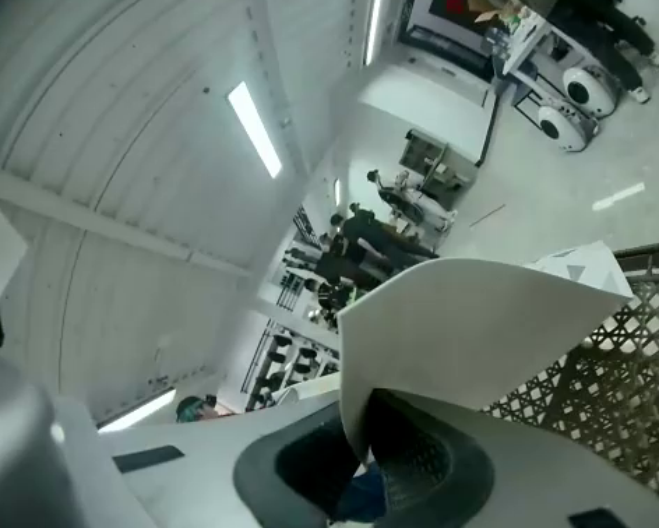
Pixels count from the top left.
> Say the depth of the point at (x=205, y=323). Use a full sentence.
The estimated depth of the point at (x=205, y=323) from the camera is 10 feet.
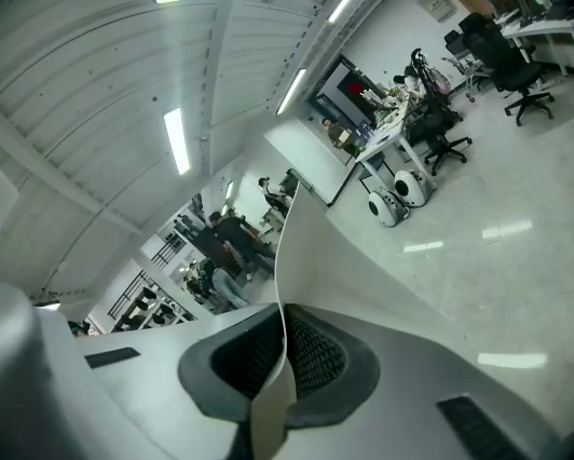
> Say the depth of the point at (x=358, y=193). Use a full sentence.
The estimated depth of the point at (x=358, y=193) from the camera is 10 feet.
